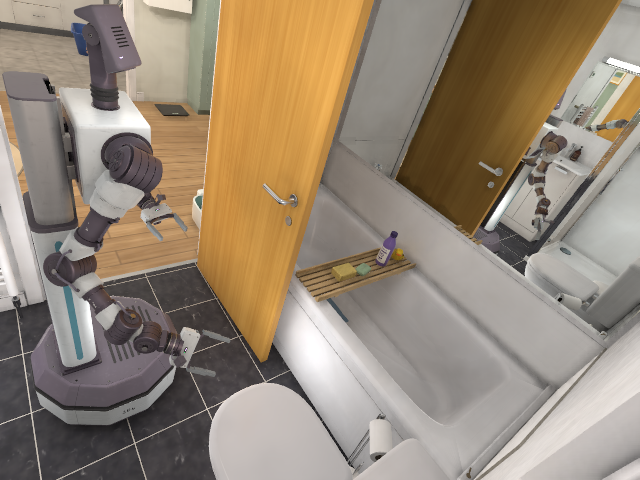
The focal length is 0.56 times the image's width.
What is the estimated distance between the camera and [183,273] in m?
2.258

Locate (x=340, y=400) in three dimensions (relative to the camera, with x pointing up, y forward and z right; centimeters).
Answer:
(-69.8, 159.7, 8.9)

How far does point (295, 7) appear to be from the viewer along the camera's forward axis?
1.174 metres

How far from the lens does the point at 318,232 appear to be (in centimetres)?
245.5

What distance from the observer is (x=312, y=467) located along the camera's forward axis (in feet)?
3.610

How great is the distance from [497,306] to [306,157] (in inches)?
44.20

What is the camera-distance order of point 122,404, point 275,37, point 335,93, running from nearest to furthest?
point 335,93, point 275,37, point 122,404

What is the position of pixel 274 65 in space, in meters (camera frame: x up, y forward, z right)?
(0.625, 1.316, -0.163)

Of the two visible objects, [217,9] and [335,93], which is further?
[217,9]

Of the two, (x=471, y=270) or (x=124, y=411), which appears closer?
(x=124, y=411)

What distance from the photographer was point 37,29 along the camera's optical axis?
499.6 cm

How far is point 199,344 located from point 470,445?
1316 mm

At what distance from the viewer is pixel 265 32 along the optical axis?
4.320 feet

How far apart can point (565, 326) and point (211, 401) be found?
154.9cm

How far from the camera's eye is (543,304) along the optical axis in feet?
5.013

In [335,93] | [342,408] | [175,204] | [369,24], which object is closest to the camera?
[335,93]

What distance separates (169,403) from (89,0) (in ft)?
19.207

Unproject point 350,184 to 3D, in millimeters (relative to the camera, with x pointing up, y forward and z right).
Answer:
(349, 2308, 192)

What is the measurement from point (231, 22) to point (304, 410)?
1494 millimetres

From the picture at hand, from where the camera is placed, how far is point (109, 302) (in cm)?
103.6

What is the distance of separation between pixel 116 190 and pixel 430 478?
998mm

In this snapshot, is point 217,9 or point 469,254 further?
point 217,9

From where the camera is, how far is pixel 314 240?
2.482 m
